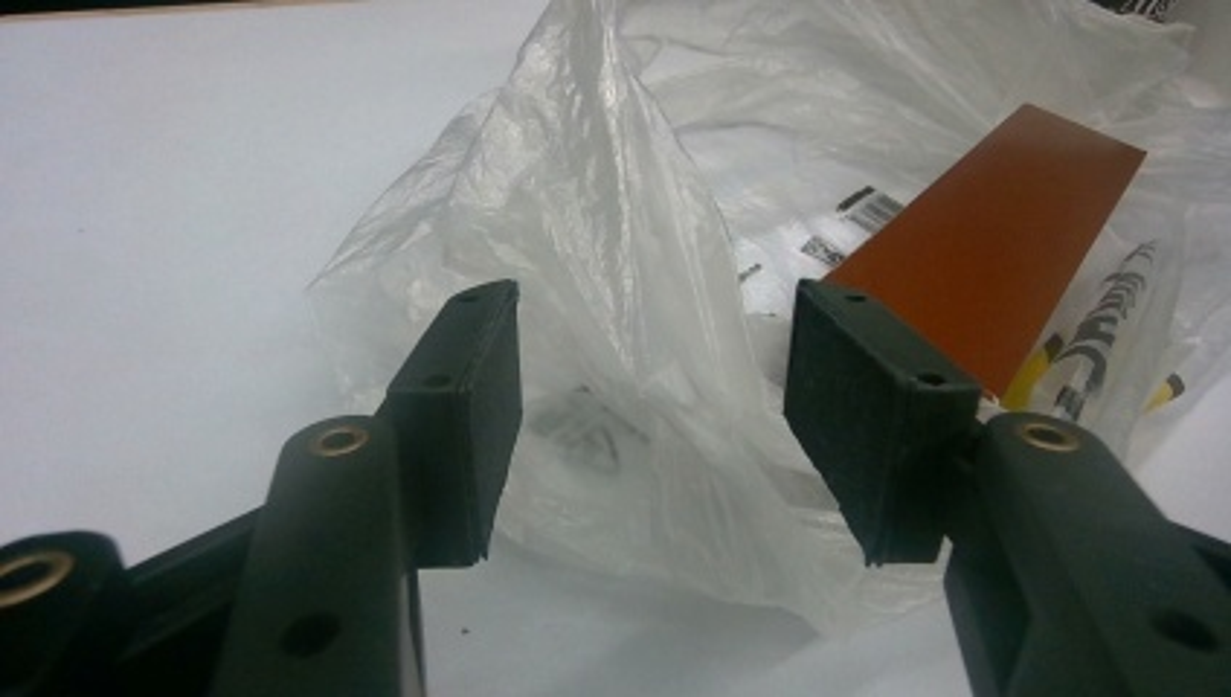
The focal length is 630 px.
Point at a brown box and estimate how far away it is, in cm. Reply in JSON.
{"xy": [1003, 248], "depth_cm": 17.8}
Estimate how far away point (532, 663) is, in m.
0.139
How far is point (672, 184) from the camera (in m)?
0.142
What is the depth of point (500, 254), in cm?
13.7
